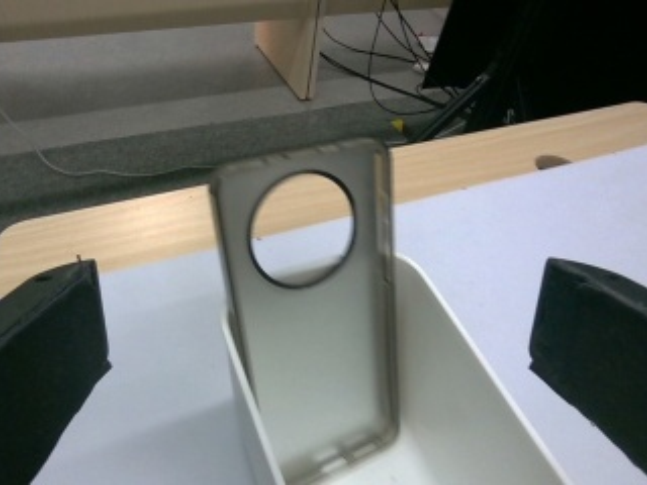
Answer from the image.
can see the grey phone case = Yes
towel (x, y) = Not in view
